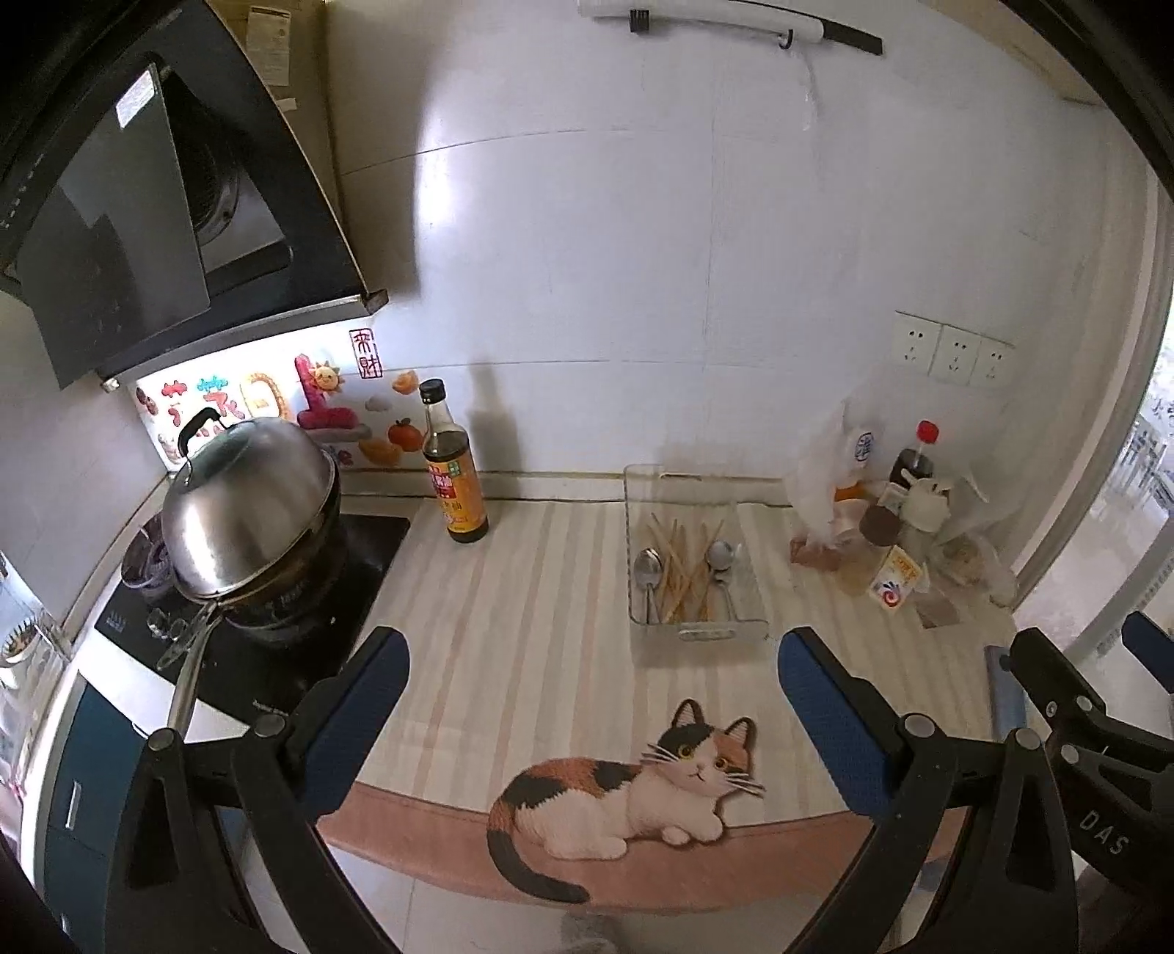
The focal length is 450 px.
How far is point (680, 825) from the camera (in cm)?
34.8
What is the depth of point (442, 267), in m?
0.487
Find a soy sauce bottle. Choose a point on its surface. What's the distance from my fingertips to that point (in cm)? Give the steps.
Where the fingertips would meet: at (590, 615), depth ≈ 13.1 cm
Soy sauce bottle: at (446, 442), depth ≈ 55.0 cm
Forward = object depth - fingertip depth = 55.0 - 13.1 = 41.9 cm
Right of the fingertips ≈ -18.4 cm
Down from the fingertips ≈ -10.6 cm
Total distance = √(forward² + right² + down²) = √(41.9² + (-18.4)² + (-10.6)²) = 47.0 cm
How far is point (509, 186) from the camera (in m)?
0.416
